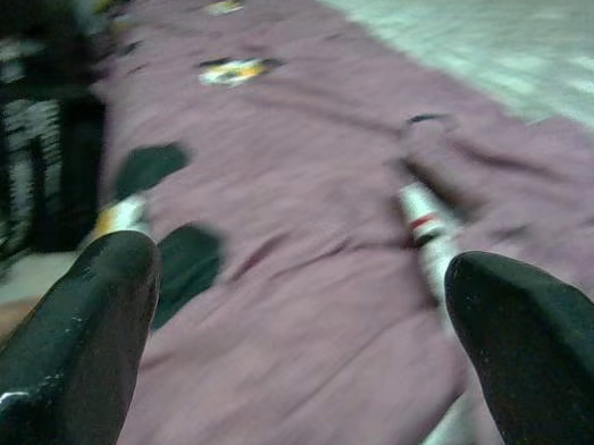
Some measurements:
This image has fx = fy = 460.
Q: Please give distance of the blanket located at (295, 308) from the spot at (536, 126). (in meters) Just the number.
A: 0.219
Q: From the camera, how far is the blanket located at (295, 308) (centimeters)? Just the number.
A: 26.0
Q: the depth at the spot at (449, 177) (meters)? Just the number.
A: 0.307
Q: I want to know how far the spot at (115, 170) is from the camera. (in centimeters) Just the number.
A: 49.6
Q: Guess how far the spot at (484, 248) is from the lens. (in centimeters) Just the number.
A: 24.5
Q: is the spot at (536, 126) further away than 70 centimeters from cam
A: no
